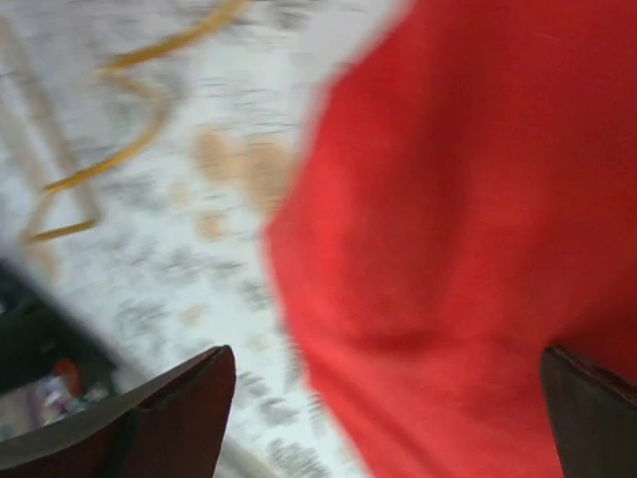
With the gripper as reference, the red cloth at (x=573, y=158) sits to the right.
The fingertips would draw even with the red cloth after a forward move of 40 millimeters.
